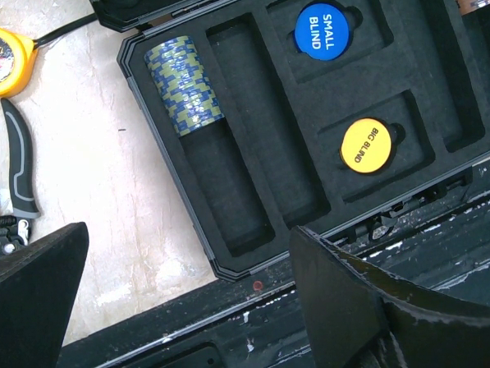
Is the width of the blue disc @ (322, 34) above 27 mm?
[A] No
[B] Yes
B
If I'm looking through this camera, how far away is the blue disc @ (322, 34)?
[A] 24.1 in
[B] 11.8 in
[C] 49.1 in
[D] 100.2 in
B
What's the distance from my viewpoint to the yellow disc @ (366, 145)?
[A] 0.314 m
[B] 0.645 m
A
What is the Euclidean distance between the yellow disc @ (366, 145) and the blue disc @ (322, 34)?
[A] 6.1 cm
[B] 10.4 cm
B
